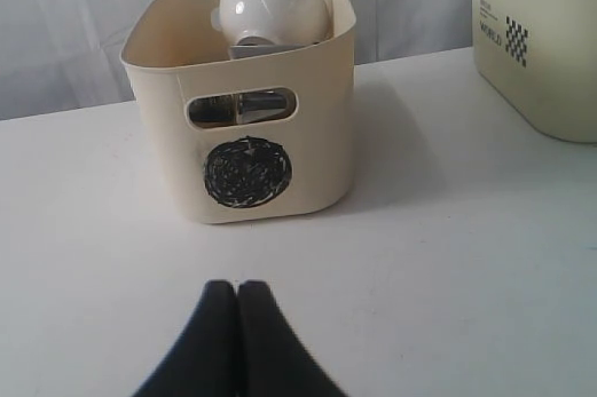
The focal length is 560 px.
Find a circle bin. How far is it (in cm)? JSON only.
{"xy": [277, 167], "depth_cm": 42.1}
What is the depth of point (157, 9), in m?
0.548
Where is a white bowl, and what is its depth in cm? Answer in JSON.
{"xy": [269, 5], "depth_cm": 50.7}
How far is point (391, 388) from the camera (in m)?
0.304
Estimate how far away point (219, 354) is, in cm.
8.6
